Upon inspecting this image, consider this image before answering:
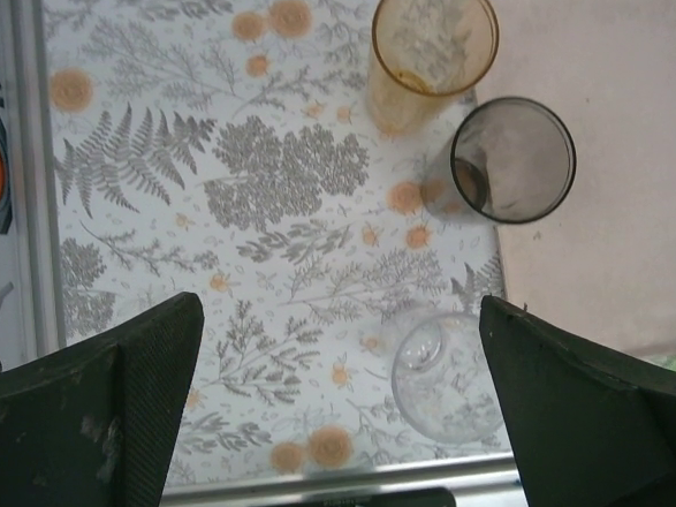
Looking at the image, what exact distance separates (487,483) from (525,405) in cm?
37.4

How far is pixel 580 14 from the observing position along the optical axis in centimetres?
43.3

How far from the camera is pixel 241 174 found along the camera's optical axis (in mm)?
420

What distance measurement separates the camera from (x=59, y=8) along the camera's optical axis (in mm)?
414

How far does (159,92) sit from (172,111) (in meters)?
0.021

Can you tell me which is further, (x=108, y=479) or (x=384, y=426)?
(x=384, y=426)

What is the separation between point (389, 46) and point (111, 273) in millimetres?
314

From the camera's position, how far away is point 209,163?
16.48 inches

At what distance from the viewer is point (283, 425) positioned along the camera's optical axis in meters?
0.419

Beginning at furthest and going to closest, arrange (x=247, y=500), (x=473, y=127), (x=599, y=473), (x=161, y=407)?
(x=247, y=500), (x=473, y=127), (x=161, y=407), (x=599, y=473)

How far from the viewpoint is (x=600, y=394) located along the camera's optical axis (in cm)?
8.0

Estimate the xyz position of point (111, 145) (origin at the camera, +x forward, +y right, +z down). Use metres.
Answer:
(0.415, -0.212, -0.100)

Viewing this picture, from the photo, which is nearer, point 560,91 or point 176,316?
point 176,316

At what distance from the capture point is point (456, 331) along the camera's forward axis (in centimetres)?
42.6

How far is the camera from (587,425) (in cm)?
8.5

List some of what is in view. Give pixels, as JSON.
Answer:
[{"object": "clear glass", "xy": [448, 378]}]

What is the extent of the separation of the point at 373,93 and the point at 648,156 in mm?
285

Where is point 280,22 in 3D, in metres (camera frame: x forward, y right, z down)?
(0.423, -0.055, -0.220)
